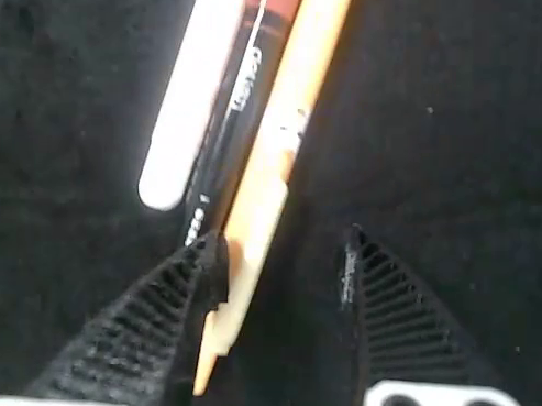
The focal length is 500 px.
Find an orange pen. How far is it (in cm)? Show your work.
Location: (302, 88)
Opposite edges: (251, 148), (293, 162)
Size in the image = √((293 − 251)² + (162 − 148)²) = 44 px
True size ≈ 1.2 cm
Depth = focal length × true size / size in the image = 500 × 1.2 / 44 = 13.6 cm
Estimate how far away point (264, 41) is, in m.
0.127
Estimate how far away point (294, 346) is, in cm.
14.0
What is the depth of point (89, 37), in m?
0.137
